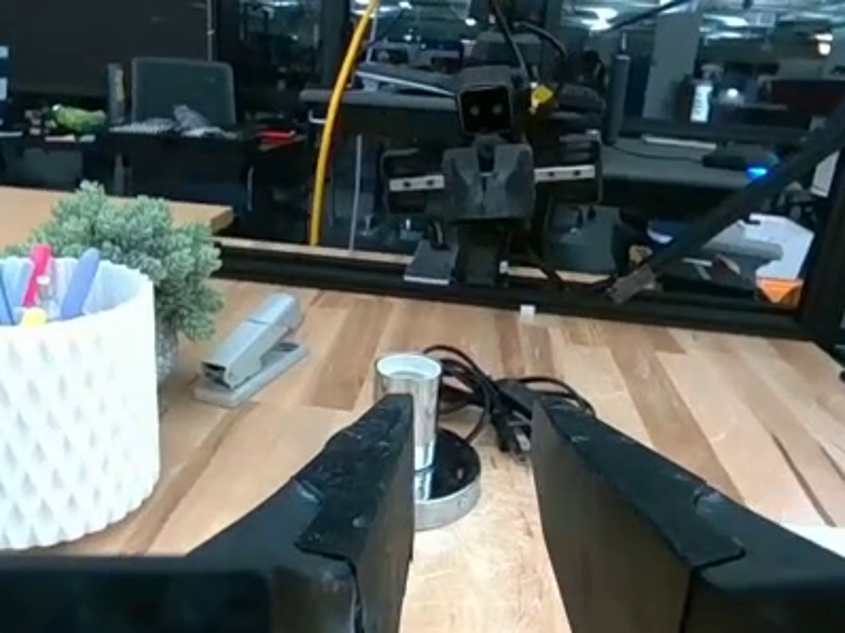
Edge to edge, the grey stapler spans 4.9 centimetres.
The image puts the shiny round metal lamp socket near (x=454, y=490) at a depth of 38.5 centimetres.
Of the two, the small green potted plant and the grey stapler, the one nearest the camera is the small green potted plant.
